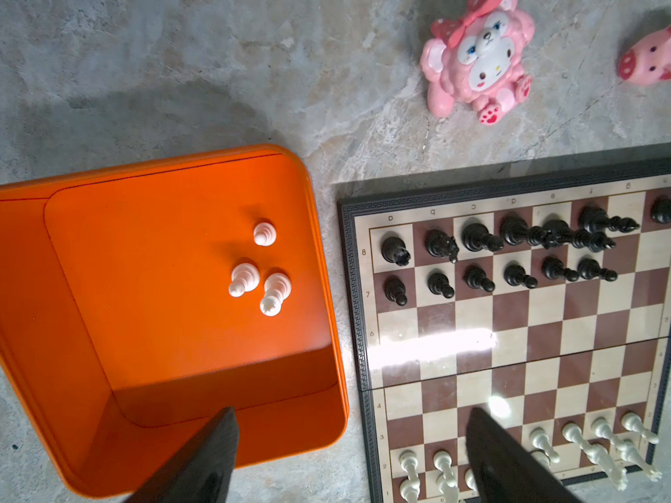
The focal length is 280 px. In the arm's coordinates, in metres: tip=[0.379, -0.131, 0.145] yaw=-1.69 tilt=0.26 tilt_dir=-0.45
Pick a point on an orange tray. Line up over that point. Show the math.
Orange tray: pixel (84, 305)
Going straight down, the gripper lands at: (337, 317)
Error right in the picture ~ -0.182 m
Error up in the picture ~ -0.006 m (measured parallel to the ground, though from here the point appears above the landing spot)
Picture right, in the arm's axes = (cos(yaw), sin(yaw)) = (cos(-1.69), sin(-1.69)) = (-0.119, -0.993)
Picture up, in the arm's axes = (-sin(yaw), cos(yaw)) = (0.993, -0.119)
Move = error right * picture right + error up * picture up = -0.182 * (-0.119, -0.993) + (-0.006) * (0.993, -0.119) = (0.016, 0.181) m
Goal = tip + move = (0.379, -0.131) + (0.016, 0.181) = (0.395, 0.050) m
Length of the move = sqrt(0.016**2 + 0.181**2) = 0.182 m
Lined up before the move (within 0.02 m)? 0.182 >= 0.02, so no
